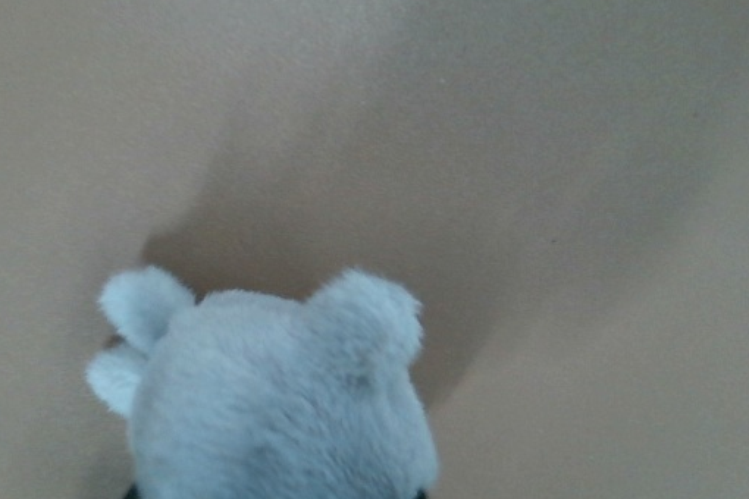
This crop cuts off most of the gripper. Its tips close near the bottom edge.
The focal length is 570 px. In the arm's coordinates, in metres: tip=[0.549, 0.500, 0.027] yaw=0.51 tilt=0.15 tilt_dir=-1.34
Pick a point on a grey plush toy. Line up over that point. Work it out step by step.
Grey plush toy: at (276, 461)
Where the gripper would land: (284, 447)
Error right in the image ≈ 0.005 m
Error up in the image ≈ 0.035 m, after correcting for the viewing angle (in raw pixels, the point is below the landing spot)
Image right, in the arm's axes = (cos(yaw), sin(yaw)) = (cos(0.51), sin(0.51)) = (0.873, 0.488)
Image up, in the arm's axes = (-sin(yaw), cos(yaw)) = (-0.488, 0.873)
Move = error right * image right + error up * image up = 0.005 * (0.873, 0.488) + 0.035 * (-0.488, 0.873) = (-0.013, 0.033) m
Goal = tip + move = (0.549, 0.500) + (-0.013, 0.033) = (0.536, 0.533) m
Length of the move = sqrt((-0.013)^2 + 0.033^2) = 0.035 m
Already lined up (within 0.02 m)? 0.035 >= 0.02, so no
